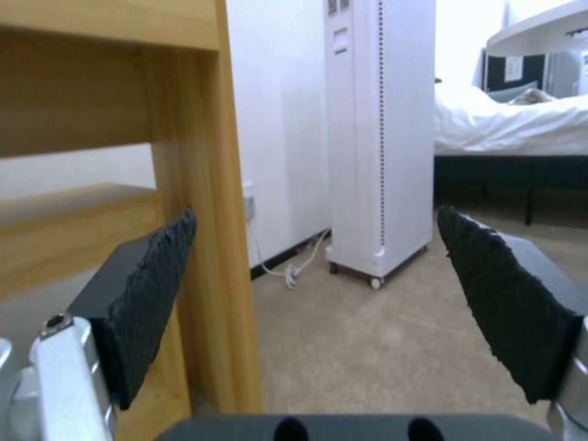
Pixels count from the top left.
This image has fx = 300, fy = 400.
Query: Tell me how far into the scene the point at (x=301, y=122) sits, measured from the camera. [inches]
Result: About 63.3 inches from the camera.
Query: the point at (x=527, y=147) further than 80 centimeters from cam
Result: Yes.
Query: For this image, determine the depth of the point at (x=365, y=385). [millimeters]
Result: That's 818 millimeters.
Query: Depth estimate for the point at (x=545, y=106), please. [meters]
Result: Somewhere near 1.569 meters.
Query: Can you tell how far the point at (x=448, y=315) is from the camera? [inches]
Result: Its depth is about 41.6 inches.
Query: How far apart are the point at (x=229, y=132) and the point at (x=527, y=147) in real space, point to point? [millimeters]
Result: About 1775 millimeters, straight-line.
